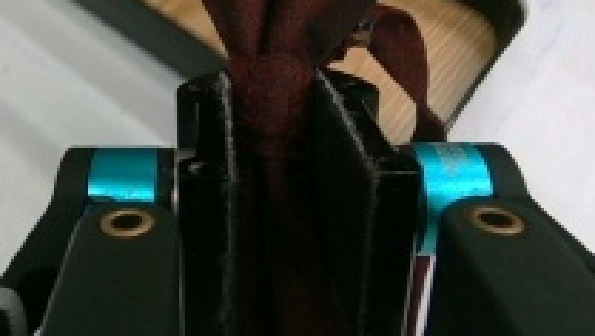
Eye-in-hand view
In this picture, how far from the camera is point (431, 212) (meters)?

~0.081 m.

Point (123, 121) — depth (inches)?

~8.7 in.

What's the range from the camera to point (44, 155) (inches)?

~8.2 in.

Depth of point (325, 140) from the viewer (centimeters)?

~8.4 cm.

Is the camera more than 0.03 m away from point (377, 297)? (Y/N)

Y.

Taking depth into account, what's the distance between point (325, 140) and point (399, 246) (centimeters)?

~1.7 cm.

